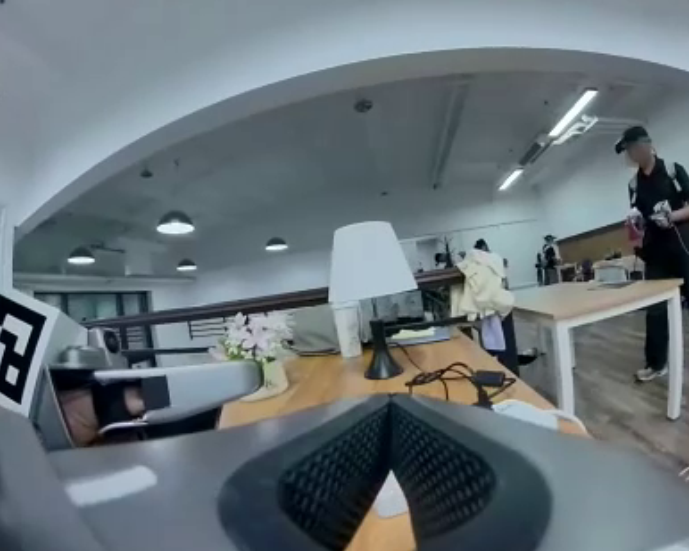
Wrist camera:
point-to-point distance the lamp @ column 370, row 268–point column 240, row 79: 1.53 metres
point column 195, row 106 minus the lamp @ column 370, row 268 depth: 0.86 metres
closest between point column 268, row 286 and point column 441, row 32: point column 441, row 32
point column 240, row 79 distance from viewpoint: 1.34 metres
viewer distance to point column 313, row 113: 3.06 metres
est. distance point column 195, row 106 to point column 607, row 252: 5.94 metres
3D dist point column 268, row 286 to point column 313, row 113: 3.55 metres
